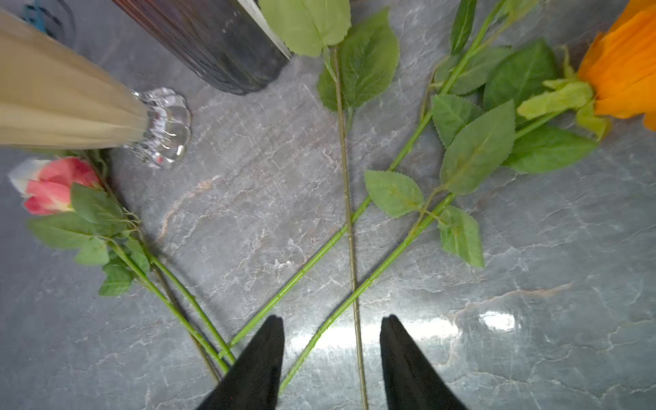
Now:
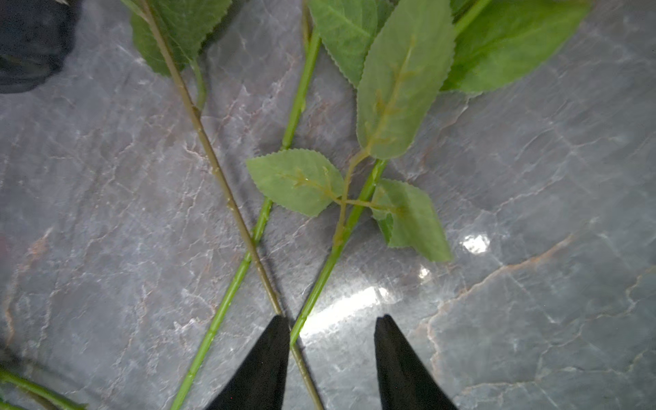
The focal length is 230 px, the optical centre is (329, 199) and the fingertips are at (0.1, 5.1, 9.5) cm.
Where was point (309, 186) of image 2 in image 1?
[398, 197]
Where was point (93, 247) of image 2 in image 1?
[240, 195]
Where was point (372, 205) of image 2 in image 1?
[439, 219]
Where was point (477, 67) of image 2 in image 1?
[524, 158]
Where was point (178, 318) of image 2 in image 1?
[279, 258]
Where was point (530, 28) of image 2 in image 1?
[561, 146]
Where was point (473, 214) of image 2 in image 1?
[504, 247]
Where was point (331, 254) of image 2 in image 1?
[401, 244]
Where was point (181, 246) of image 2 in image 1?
[299, 211]
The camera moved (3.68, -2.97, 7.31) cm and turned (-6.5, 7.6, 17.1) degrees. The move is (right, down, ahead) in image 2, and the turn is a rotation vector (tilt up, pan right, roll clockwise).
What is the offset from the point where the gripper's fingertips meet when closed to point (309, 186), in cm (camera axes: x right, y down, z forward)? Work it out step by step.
In image 1: (398, 197)
Lens distortion: small
Without the rotation = (398, 197) rotated by (6.5, -7.6, -17.1) degrees = (359, 156)
Parallax in x = 359 - 309 = 50 px
Pixels from centre = 359 - 329 = 30 px
Depth = (focal length * move right - pixels from centre * move ahead) / parallax = (230 * 3.68 - 30 * 7.31) / 50 = (846.4 - 219.3) / 50 = 627.1 / 50 = 12.5 cm
Right of the camera = (x - centre x) * depth / focal length = (309 - 329) * 12.5 / 230 = -1.1 cm
Down from the camera = (y - centre y) * depth / focal length = (186 - 199) * 12.5 / 230 = -0.7 cm
From the fingertips = (right, down, depth) - fingertips = (-1.1, -0.7, 12.5) - (0.1, 5.1, 9.5) = (-1.2, -5.8, 3.0) cm
Would closing now pinch that exact spot? no
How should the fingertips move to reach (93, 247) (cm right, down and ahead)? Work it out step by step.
In image 1: (240, 195)
Lens distortion: small
Without the rotation = (240, 195) rotated by (6.5, -7.6, -17.1) degrees = (202, 201)
Parallax in x = 202 - 93 = 109 px
Pixels from centre = 202 - 329 = -127 px
Depth = (focal length * move right - pixels from centre * move ahead) / parallax = (230 * 3.68 - (-127) * 7.31) / 109 = (846.4 - (-928.37)) / 109 = 1774.77 / 109 = 16.3 cm
Right of the camera: about -16.8 cm
Down from the camera: about 3.2 cm
From the fingertips = (right, down, depth) - fingertips = (-16.8, 3.2, 16.3) - (0.1, 5.1, 9.5) = (-16.9, -1.9, 6.8) cm
Would closing now pinch that exact spot? no
